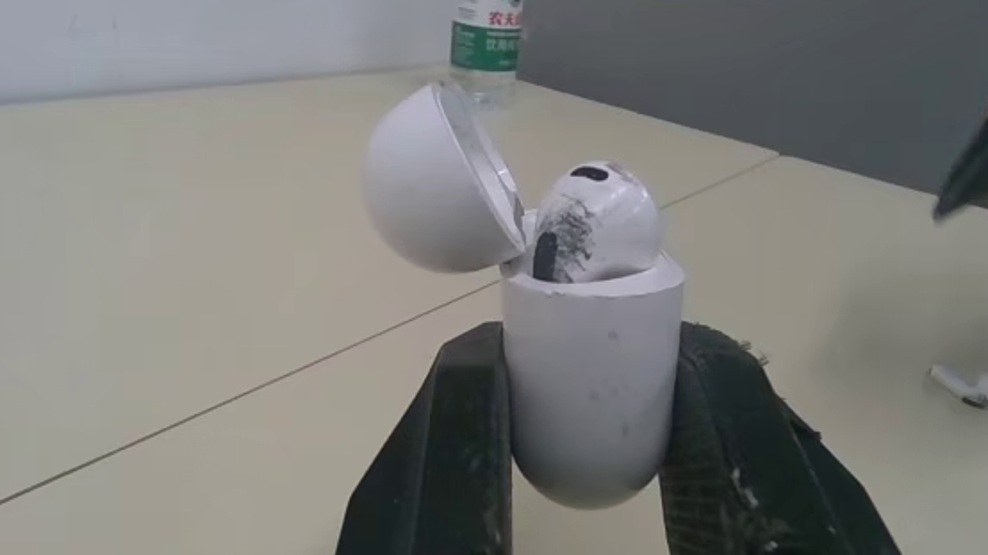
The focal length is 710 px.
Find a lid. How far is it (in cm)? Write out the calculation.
Position in the image: (441, 197)
Endpoints: (396, 107), (477, 268)
Apparent size = sqrt((477 - 396)**2 + (268 - 107)**2) = 180 px
Actual size ~ 1.9 cm
Depth = focal length * actual size / apparent size = 710 * 1.9 / 180 = 7.5 cm
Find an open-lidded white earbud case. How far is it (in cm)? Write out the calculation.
Position in the image: (591, 286)
Endpoints: (437, 84), (661, 461)
Apparent size = sqrt((661 - 437)**2 + (461 - 84)**2) = 439 px
Actual size ~ 4.8 cm
Depth = focal length * actual size / apparent size = 710 * 4.8 / 439 = 7.8 cm
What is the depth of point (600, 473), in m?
0.077
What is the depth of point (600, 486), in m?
0.078
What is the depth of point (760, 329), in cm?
34.1
